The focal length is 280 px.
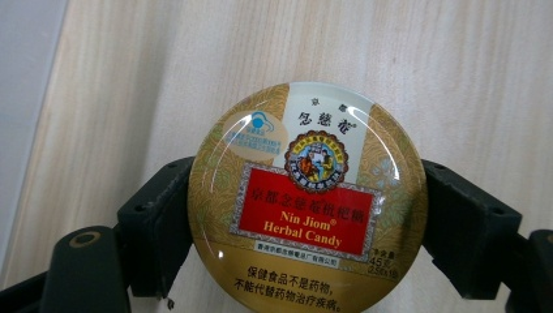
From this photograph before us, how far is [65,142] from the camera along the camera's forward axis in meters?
0.114

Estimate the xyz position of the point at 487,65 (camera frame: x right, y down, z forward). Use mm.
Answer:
(89, -38, 118)

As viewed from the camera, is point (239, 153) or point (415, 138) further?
point (415, 138)

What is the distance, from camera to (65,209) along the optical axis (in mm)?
112

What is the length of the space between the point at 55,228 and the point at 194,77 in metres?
0.082

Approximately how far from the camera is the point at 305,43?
0.118 metres

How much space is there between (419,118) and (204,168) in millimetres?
89

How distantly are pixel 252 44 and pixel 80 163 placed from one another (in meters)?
0.085

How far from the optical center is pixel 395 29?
0.119m

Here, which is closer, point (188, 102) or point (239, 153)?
point (239, 153)

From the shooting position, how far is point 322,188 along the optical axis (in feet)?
0.255

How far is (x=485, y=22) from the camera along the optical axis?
0.120 meters

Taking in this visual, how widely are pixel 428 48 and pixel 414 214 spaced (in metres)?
0.078

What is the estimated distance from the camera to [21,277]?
0.109 metres

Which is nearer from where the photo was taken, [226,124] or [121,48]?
[226,124]

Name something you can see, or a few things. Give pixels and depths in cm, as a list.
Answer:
- round gold candy tin (307,201): 7.8 cm

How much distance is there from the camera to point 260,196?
78 mm

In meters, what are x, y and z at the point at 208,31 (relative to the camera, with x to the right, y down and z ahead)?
(-0.029, -0.052, 0.118)
